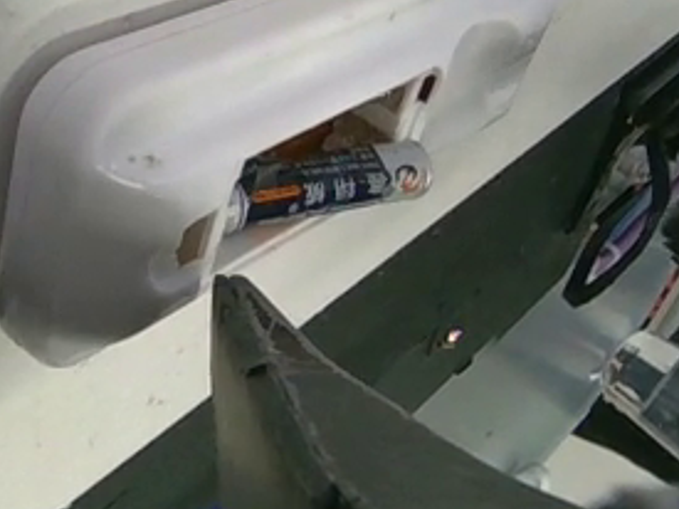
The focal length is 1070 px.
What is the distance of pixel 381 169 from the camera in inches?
7.03

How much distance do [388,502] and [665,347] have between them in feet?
2.930

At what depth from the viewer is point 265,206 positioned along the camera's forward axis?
164mm

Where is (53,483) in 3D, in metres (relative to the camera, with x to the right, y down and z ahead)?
(-0.057, 0.046, 0.210)

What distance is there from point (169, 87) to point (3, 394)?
0.069 meters

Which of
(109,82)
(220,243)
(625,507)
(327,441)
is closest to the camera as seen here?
(625,507)

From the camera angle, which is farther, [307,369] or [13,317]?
[13,317]

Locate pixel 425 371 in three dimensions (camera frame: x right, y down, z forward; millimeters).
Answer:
(29, 42, 406)

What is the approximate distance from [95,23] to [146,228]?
2.8 cm

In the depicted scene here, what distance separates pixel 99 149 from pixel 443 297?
0.250 metres

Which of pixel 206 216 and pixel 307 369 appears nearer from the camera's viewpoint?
pixel 307 369

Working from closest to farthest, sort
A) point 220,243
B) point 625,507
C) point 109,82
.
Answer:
point 625,507 < point 109,82 < point 220,243

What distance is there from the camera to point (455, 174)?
30.4cm

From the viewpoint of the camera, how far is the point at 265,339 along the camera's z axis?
11.4cm

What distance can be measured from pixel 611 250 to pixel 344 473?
461mm

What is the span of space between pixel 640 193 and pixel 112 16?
1.287 ft

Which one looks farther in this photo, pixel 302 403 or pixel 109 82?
pixel 109 82

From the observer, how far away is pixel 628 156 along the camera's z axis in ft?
1.463

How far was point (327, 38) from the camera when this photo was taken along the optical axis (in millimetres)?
157

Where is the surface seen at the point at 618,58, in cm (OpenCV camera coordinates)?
(9.0, -6.5, 37.2)

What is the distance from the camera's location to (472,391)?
20.33 inches

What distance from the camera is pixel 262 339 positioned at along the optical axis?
0.114 meters

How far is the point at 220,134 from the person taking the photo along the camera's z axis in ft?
0.460
